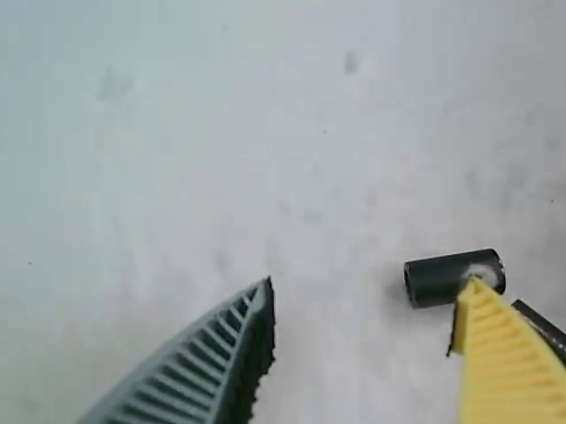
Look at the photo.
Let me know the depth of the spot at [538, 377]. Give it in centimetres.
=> 8.9 centimetres
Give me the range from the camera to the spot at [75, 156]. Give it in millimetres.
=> 265 millimetres
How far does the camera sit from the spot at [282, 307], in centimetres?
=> 20.7 centimetres
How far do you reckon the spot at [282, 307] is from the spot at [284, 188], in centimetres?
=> 5.7 centimetres
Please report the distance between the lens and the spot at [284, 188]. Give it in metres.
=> 0.238 metres
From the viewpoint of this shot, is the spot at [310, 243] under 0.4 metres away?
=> Yes
